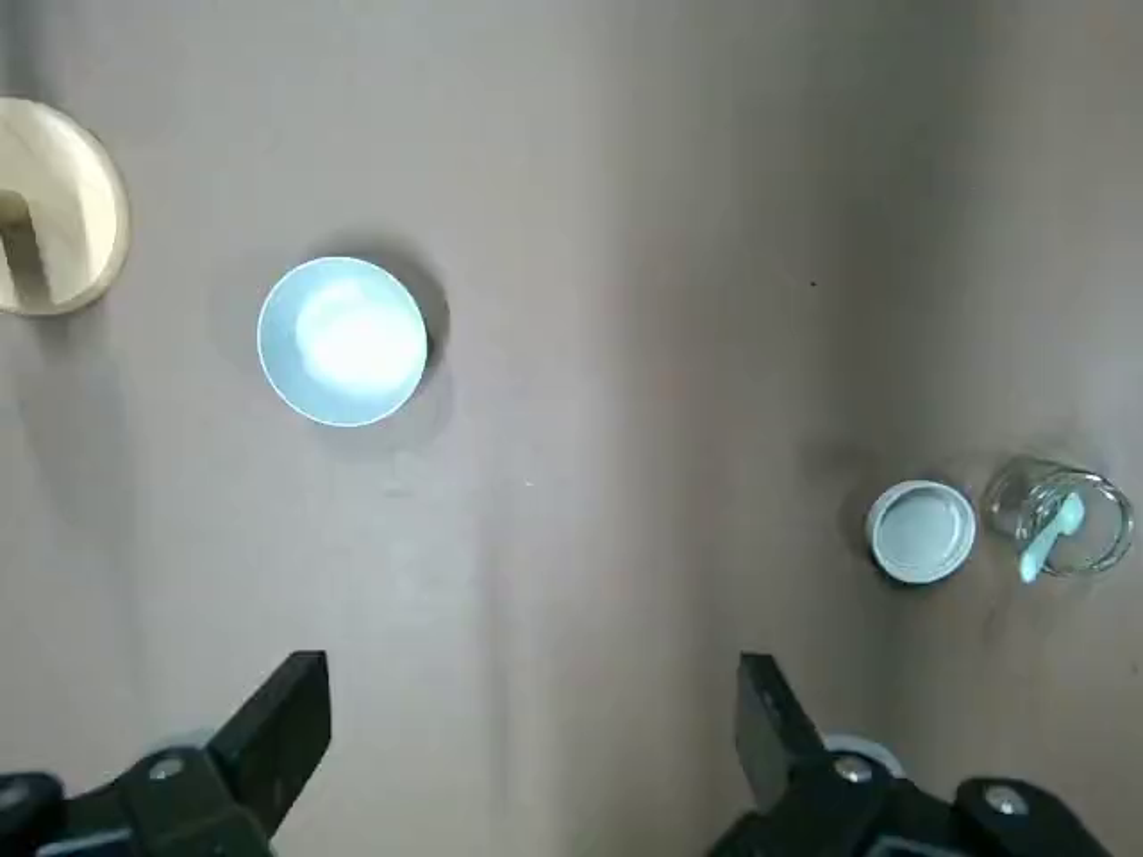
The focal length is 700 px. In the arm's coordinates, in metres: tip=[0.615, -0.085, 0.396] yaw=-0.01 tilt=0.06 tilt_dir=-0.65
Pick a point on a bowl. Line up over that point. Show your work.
Bowl: pixel (343, 340)
Going straight down, the gripper lands at: (547, 420)
Offset right in the picture: about -0.154 m
Offset up in the picture: about 0.064 m
Picture right, in the arm's axes = (cos(yaw), sin(yaw)) = (cos(-0.01), sin(-0.01)) = (1.000, -0.010)
Picture up, in the arm's axes = (-sin(yaw), cos(yaw)) = (0.010, 1.000)
Move = offset right * picture right + offset up * picture up = -0.154 * (1.000, -0.010) + 0.064 * (0.010, 1.000) = (-0.153, 0.066) m
Target = tip + move = (0.615, -0.085) + (-0.153, 0.066) = (0.462, -0.019) m
Distance to move = sqrt((-0.153)^2 + 0.066^2) = 0.167 m
Lined up before moving (within 0.02 m)? 0.167 >= 0.02, so no
